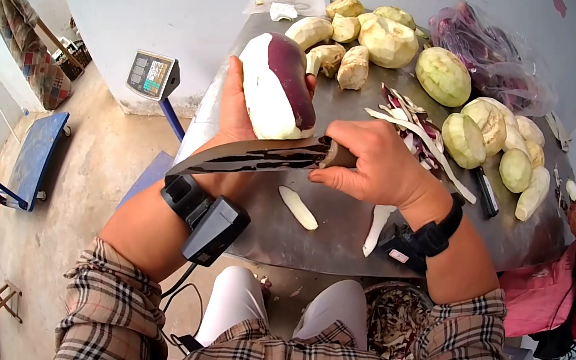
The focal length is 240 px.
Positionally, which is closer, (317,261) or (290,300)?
(317,261)

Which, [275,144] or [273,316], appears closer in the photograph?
[275,144]

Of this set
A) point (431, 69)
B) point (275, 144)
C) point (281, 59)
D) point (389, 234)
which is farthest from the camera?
point (431, 69)

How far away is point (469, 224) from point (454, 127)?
19.1 cm

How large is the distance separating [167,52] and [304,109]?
1.04 metres

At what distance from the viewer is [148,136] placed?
4.302ft

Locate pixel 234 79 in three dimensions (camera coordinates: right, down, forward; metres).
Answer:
(-0.057, -0.110, 0.236)

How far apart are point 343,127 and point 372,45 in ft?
1.07

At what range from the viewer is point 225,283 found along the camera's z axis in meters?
0.55

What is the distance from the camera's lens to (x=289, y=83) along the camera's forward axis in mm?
199

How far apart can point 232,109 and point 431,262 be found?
0.27 m

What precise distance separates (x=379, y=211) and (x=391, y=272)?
0.08 meters

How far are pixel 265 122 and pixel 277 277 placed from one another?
3.000 ft

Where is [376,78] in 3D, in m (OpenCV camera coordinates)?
(0.186, -0.208, 0.433)

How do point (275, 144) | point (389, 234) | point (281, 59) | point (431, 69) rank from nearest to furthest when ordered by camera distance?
point (275, 144) < point (281, 59) < point (389, 234) < point (431, 69)

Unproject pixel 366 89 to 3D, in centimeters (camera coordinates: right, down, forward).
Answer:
(15.1, -17.0, 40.9)

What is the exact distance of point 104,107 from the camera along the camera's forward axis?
1.34 meters

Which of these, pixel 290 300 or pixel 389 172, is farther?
pixel 290 300

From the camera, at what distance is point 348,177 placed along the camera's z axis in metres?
0.21

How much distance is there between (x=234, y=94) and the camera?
0.755ft

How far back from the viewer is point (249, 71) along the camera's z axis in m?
0.22

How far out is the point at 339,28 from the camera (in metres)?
0.43

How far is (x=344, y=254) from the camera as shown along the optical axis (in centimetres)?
27.2
